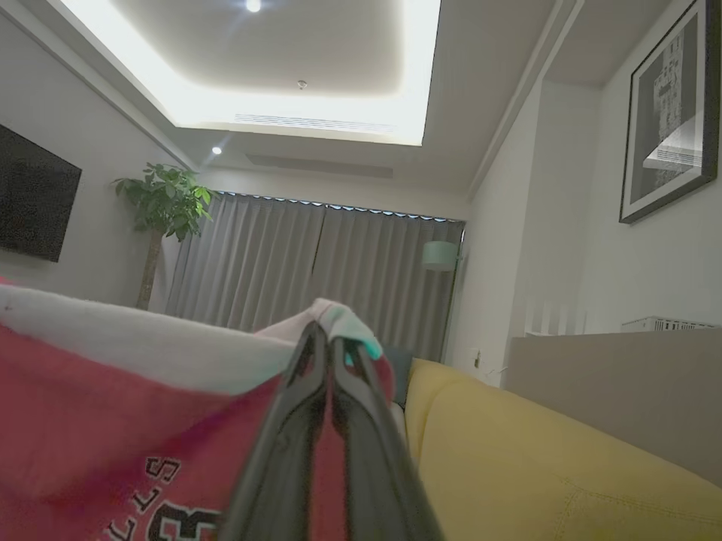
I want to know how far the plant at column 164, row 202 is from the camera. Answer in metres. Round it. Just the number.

3.2

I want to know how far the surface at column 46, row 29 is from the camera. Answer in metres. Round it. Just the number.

2.3

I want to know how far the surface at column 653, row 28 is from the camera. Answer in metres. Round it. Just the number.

1.5

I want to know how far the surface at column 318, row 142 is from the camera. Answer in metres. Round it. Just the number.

3.4

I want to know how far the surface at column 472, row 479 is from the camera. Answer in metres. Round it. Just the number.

0.7

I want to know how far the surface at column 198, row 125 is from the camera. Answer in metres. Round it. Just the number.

3.3

